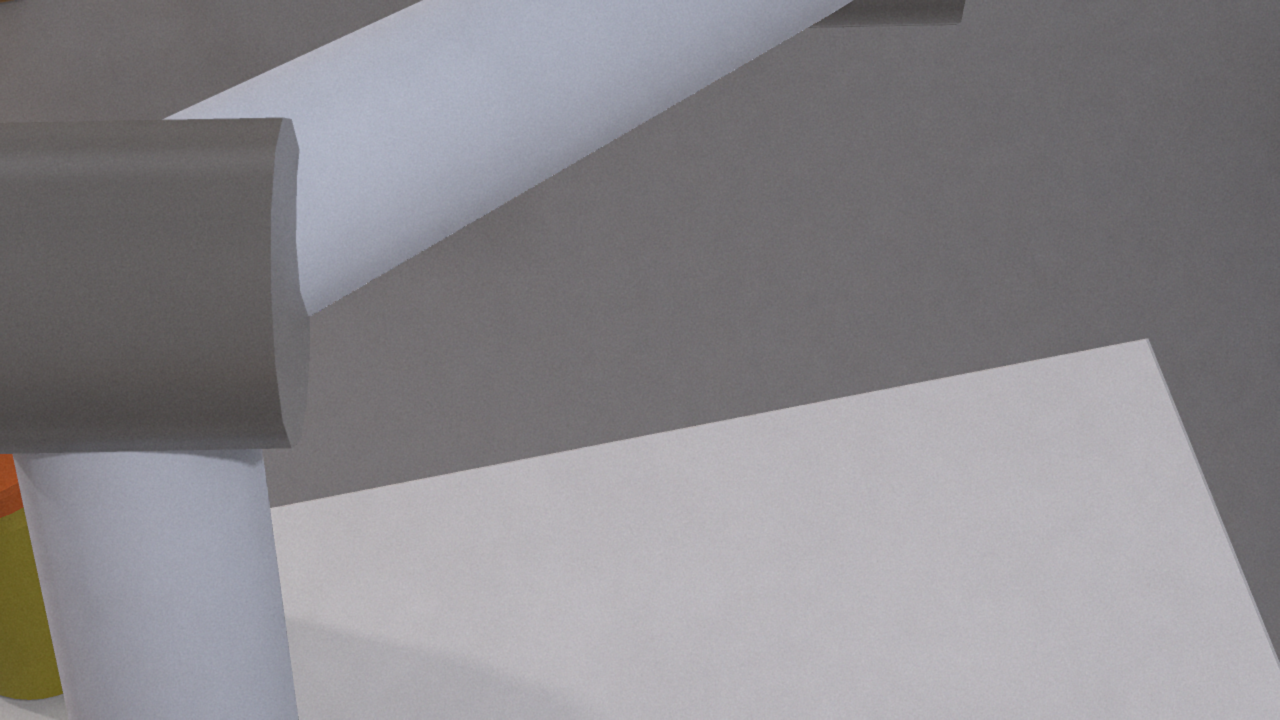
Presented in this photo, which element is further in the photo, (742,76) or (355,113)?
(742,76)

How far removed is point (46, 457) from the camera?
0.60 m

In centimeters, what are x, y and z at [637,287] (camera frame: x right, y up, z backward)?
(-0.2, 5.6, -226.3)

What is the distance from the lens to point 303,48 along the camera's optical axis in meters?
2.41

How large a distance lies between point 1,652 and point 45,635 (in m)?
0.02

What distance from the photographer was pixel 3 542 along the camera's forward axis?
3.599 feet

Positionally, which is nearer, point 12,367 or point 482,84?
point 12,367

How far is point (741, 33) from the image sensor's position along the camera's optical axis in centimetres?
76.3

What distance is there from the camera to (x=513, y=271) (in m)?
2.27

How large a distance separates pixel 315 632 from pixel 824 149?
119.4 cm

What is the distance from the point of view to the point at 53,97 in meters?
2.38

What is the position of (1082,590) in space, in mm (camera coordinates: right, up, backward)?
(184, -96, -1223)

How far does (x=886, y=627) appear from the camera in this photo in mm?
1214

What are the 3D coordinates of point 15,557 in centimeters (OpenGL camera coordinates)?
(-23.5, -7.4, -110.7)

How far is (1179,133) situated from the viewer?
234.7cm

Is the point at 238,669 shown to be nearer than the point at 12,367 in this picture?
No

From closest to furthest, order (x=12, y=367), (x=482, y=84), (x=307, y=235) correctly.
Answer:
(x=12, y=367) < (x=307, y=235) < (x=482, y=84)

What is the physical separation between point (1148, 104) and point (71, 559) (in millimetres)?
1845

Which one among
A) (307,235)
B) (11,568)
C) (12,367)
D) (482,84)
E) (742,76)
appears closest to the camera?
(12,367)

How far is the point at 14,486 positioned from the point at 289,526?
184 mm

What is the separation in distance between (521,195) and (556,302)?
0.359ft

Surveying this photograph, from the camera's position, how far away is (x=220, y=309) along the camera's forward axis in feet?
1.84

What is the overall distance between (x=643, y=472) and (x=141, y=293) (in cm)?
70.9
